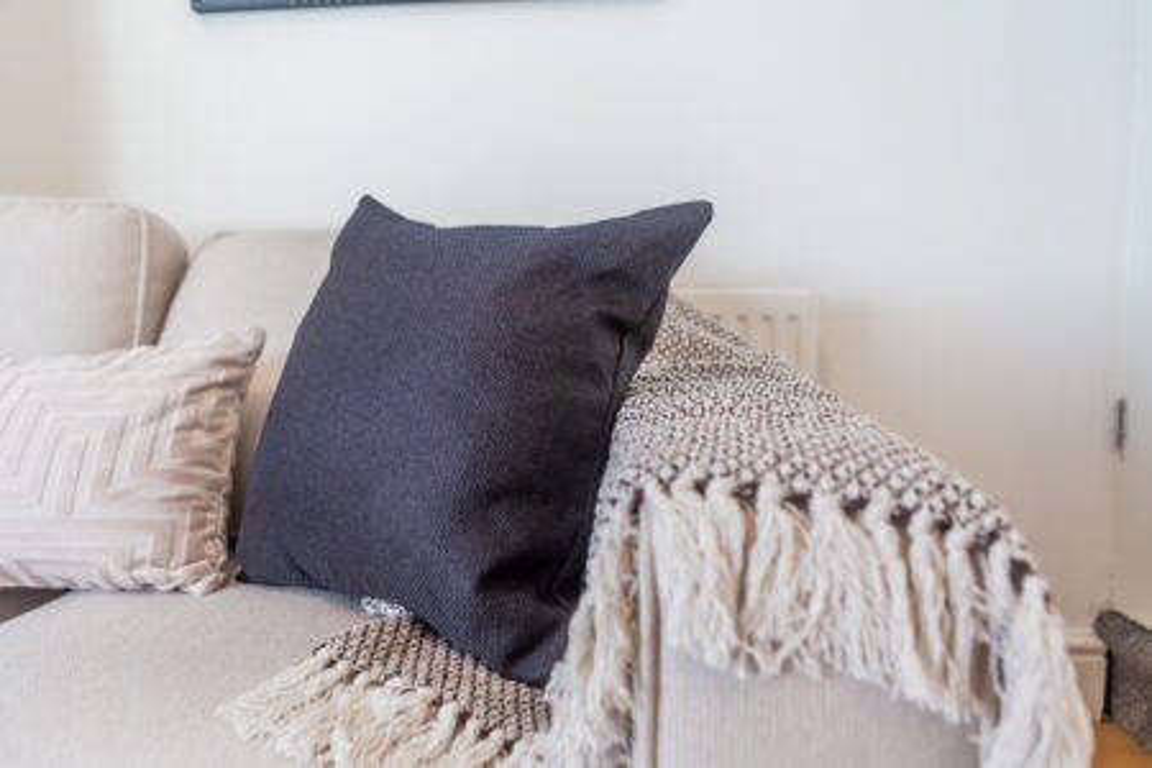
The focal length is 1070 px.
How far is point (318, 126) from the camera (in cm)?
176.0
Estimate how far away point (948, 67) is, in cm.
164.9
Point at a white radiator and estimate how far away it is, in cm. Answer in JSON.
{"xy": [766, 321], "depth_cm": 167.0}
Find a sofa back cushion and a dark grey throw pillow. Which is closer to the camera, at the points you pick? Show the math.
Sofa back cushion: pixel (252, 303), depth ≈ 145.9 cm
Dark grey throw pillow: pixel (459, 418), depth ≈ 109.5 cm
Depths: 109.5 < 145.9
Closer: dark grey throw pillow
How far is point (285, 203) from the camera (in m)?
1.785
